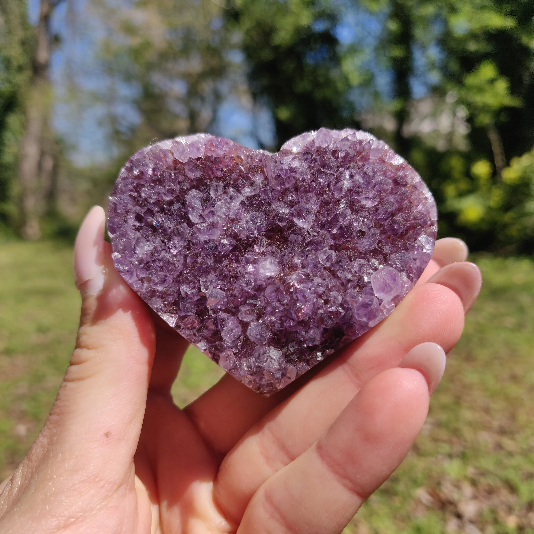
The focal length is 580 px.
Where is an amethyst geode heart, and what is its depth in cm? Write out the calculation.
Pixel: (270, 245)
Edge pixels: (113, 245), (433, 243)
Size in pixels = sqrt((433 - 113)^2 + (245 - 243)^2) = 320 px
Real size: about 8.0 cm
Distance from the camera = focal length * real size / size in pixels = 580 * 8.0 / 320 = 14.5 cm
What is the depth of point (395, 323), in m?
0.149
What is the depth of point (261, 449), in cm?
15.0
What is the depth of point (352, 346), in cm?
15.2
